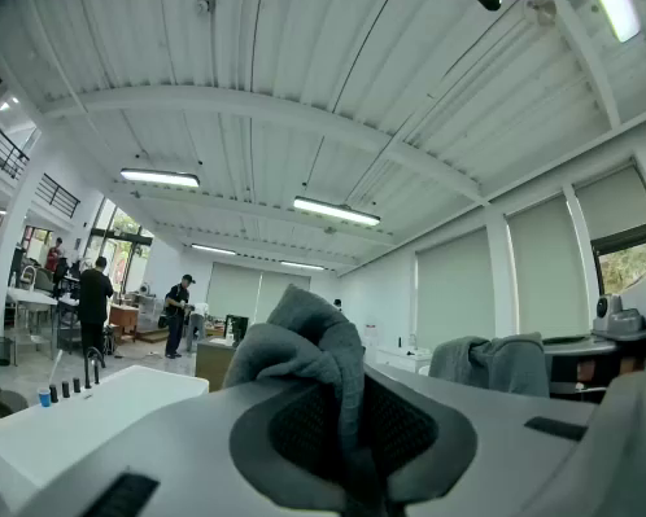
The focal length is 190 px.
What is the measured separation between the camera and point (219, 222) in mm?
4053

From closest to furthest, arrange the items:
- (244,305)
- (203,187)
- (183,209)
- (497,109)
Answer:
(497,109), (203,187), (183,209), (244,305)

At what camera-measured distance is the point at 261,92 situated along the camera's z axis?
1.38 meters

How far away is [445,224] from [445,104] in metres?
2.02

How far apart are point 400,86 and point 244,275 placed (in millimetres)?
4695

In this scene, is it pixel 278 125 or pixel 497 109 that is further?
pixel 278 125

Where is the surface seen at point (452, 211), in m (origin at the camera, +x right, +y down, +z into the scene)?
(1.804, -0.679, 2.390)

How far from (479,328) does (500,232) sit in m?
1.27

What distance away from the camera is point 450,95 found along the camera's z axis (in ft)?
3.58

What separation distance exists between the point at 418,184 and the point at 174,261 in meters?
5.78

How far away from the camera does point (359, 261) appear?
4.88 m

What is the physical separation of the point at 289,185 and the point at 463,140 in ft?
7.13

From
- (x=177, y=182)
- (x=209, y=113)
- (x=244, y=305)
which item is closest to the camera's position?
(x=209, y=113)

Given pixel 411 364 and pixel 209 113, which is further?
pixel 411 364

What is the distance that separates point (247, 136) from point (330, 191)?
1.27 m

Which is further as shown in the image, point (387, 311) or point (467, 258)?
point (387, 311)

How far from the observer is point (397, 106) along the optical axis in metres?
1.34

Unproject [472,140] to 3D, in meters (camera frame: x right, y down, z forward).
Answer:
(1.406, -1.165, 1.412)

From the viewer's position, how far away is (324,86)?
1.30 meters

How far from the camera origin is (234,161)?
7.442 feet

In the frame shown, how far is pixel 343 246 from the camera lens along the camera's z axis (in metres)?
4.63

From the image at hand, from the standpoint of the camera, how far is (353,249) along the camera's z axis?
4698mm

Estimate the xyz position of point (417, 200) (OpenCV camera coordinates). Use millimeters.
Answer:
(1318, -844, 2537)
